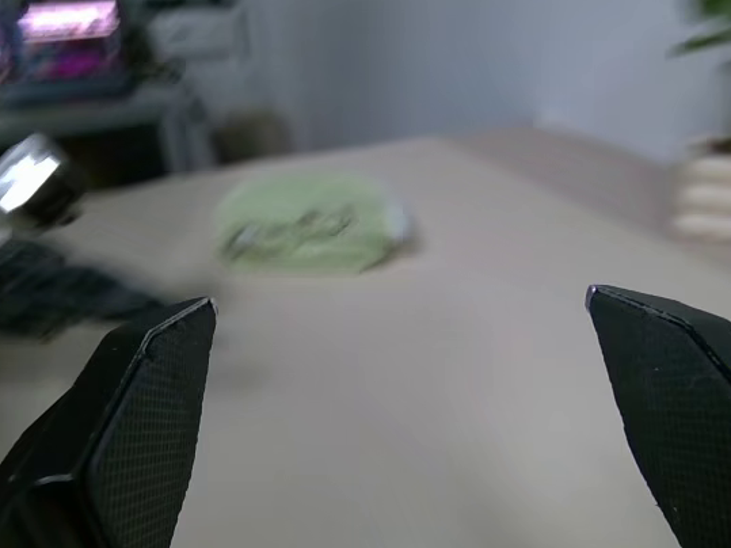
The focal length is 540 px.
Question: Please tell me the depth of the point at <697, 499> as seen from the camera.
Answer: That's 7.1 centimeters.

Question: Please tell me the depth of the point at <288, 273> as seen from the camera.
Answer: That's 45.5 centimeters.

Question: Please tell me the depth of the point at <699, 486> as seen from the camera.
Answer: That's 7.1 centimeters.

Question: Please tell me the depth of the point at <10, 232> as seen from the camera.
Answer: That's 28.9 centimeters.

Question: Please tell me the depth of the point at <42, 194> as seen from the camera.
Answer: That's 28.9 centimeters.

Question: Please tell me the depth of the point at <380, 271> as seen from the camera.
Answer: That's 45.0 centimeters.

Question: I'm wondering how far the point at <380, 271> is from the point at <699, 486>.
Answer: Straight line: 38.1 centimeters.

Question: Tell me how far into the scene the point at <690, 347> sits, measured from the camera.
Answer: Its depth is about 7.3 centimeters.

